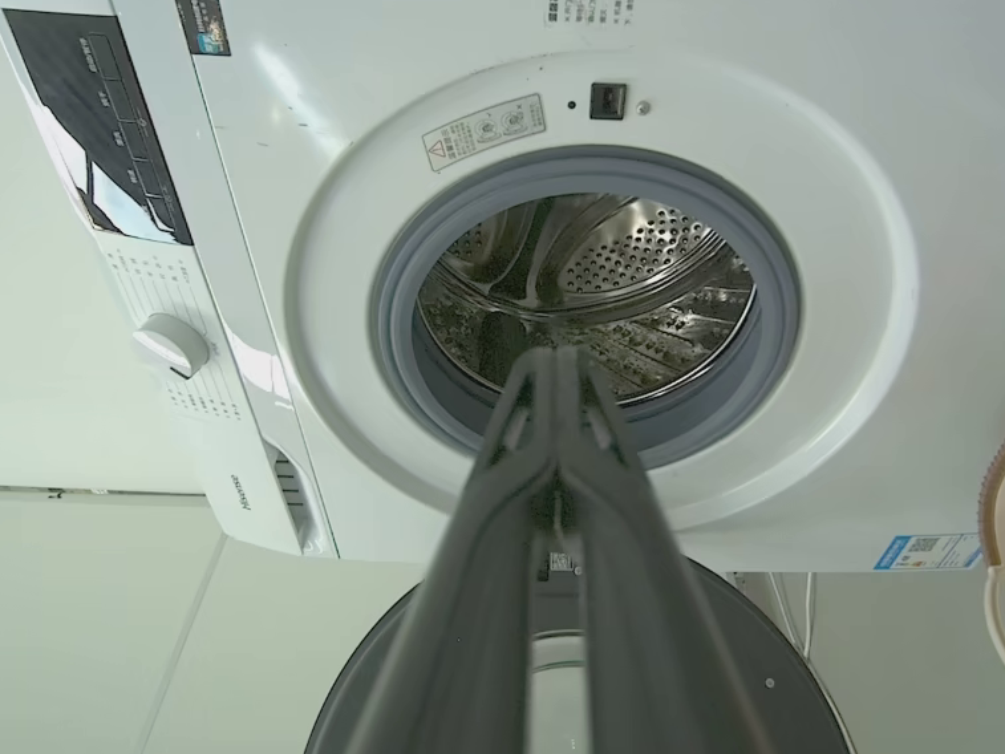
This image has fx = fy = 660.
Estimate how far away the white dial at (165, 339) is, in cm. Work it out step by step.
True size ~ 5.5 cm
Edges: (146, 320), (197, 371)
Apparent size = sqrt((197 - 146)**2 + (371 - 320)**2) = 72 px
Depth = focal length * true size / apparent size = 660 * 5.5 / 72 = 50.4 cm
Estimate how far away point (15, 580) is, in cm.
142.5
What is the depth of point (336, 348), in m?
0.546
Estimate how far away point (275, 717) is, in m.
1.169
